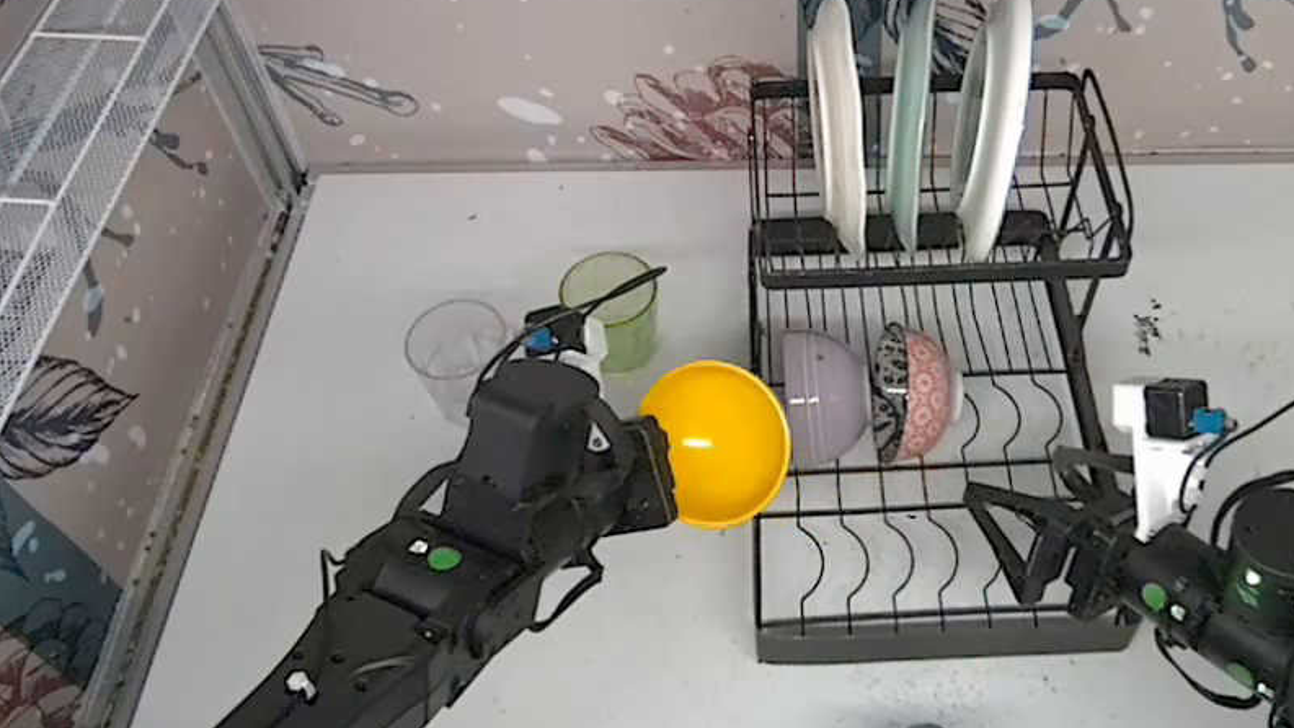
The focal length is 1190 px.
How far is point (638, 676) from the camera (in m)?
0.89
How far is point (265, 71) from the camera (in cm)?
118.1
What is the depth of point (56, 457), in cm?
90.9
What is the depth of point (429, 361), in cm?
102.2
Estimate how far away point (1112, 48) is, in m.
1.17
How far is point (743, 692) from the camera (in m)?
0.89
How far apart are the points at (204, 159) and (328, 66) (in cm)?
14.7
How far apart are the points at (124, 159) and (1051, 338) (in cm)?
74.7
